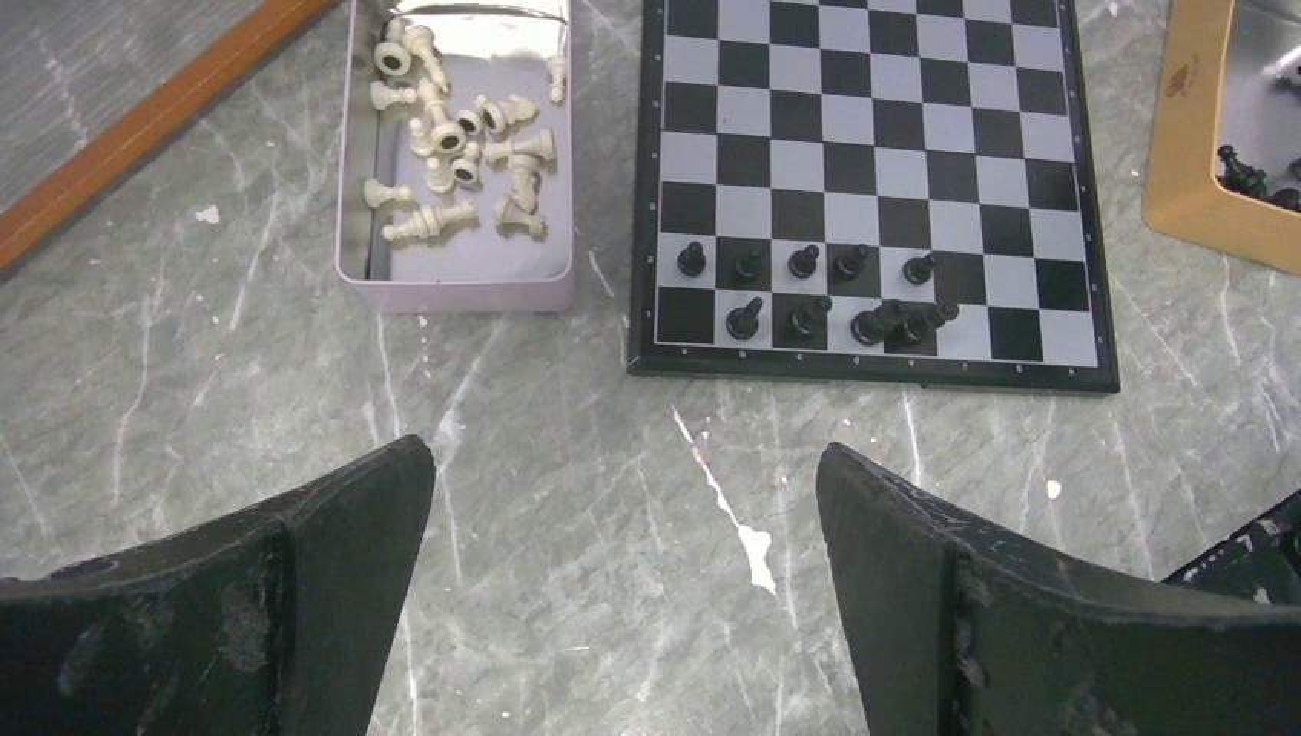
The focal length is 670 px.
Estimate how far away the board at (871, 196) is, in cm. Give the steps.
Real size ≈ 28.0 cm
Edges: (635, 196), (1096, 196)
Apparent size = 1096 − 635 = 461 px
Distance from the camera = focal length × real size / apparent size = 670 × 28.0 / 461 = 40.7 cm
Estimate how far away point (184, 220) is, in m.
0.367
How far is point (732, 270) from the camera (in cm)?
36.9
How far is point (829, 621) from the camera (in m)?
0.351
